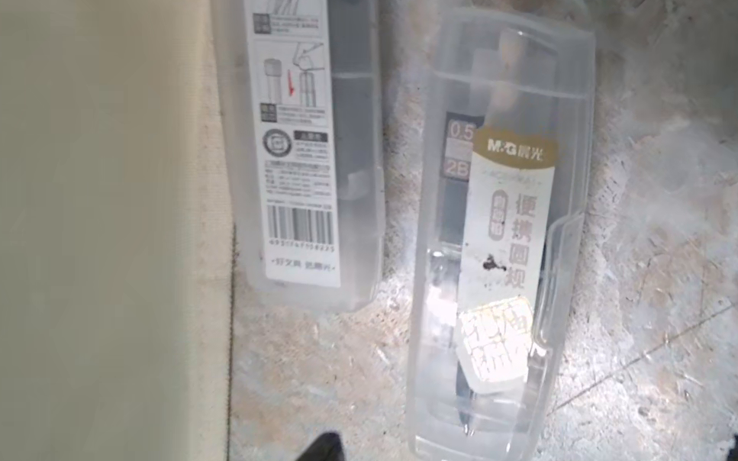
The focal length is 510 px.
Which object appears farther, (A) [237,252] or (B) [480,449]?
(A) [237,252]

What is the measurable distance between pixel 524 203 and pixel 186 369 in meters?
0.13

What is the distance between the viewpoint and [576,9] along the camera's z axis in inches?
5.01

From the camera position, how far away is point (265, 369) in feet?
0.70

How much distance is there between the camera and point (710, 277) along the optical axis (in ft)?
0.43

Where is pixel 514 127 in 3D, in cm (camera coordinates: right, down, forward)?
(4.1, -2.7, 14.1)

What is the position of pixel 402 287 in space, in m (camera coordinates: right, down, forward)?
(0.013, 0.017, 0.178)

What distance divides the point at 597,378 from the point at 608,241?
4.3cm

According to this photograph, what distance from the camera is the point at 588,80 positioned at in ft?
0.42

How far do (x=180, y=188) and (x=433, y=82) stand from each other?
8.8 centimetres

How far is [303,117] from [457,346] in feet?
0.26

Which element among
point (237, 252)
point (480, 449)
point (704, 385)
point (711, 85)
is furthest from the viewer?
point (237, 252)

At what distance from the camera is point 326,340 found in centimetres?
19.9

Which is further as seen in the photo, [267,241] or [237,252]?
[237,252]

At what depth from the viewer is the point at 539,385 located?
0.16m

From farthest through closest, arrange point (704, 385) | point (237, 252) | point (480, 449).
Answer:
1. point (237, 252)
2. point (480, 449)
3. point (704, 385)

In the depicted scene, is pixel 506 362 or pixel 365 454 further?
pixel 365 454

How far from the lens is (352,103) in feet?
0.49

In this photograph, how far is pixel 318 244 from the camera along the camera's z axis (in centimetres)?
16.4

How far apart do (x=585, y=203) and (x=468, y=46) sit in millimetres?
55

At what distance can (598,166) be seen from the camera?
0.449 feet

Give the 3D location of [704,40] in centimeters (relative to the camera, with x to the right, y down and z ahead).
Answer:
(8.7, -4.7, 11.4)

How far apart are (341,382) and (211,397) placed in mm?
52
